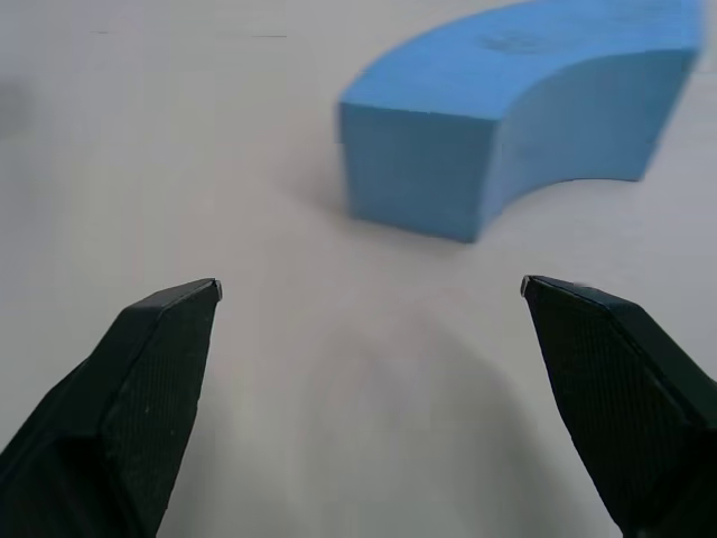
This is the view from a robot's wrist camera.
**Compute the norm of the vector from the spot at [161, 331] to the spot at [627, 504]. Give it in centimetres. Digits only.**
7.8

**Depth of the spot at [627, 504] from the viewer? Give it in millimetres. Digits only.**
67

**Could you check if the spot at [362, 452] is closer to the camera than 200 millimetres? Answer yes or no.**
Yes

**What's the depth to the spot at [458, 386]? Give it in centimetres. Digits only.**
12.0

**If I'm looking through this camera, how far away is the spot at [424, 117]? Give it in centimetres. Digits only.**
12.8

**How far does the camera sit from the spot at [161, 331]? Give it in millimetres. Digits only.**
72

